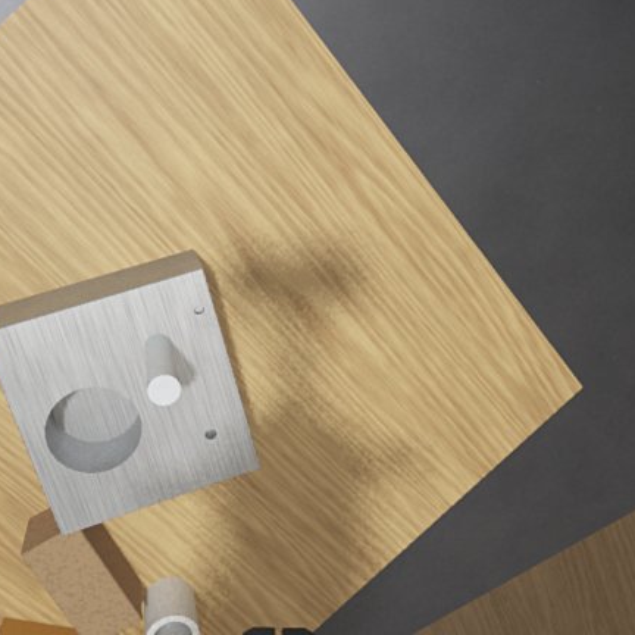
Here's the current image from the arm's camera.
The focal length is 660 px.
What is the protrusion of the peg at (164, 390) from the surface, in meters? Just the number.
0.06
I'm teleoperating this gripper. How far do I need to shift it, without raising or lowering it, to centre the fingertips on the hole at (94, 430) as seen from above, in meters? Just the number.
0.08
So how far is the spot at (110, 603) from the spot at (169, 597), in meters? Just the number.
0.04
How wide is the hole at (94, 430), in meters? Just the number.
0.05
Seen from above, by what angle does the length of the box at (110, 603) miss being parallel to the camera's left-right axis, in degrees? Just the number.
66
